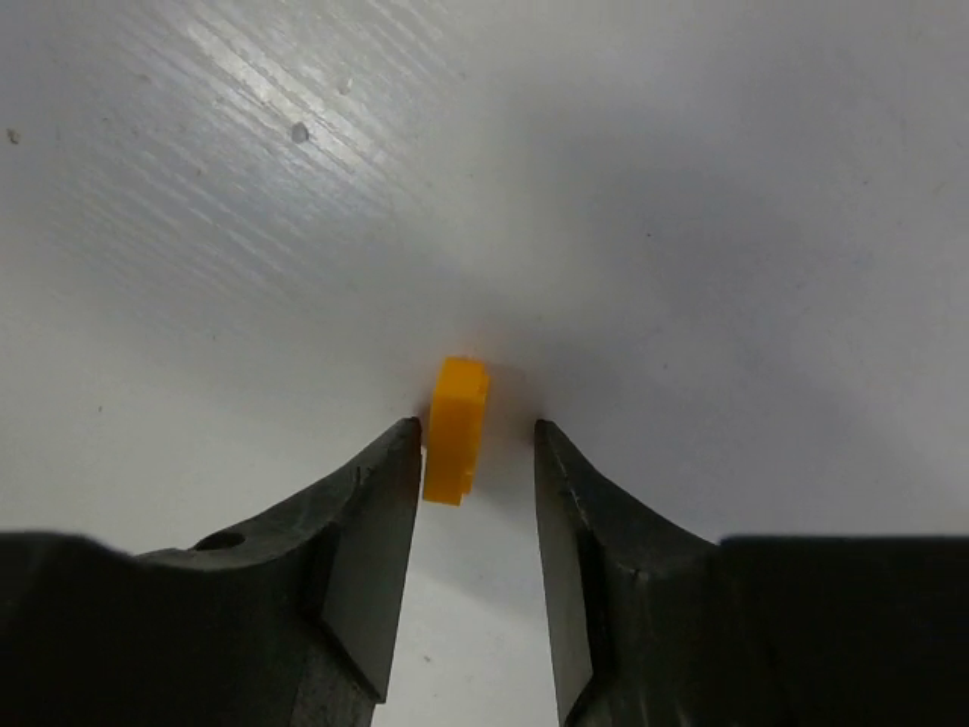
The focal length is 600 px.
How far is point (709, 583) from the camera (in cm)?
3.8
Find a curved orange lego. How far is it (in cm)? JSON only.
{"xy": [459, 400], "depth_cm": 13.2}
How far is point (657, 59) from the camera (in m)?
0.106
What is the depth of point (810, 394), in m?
0.136
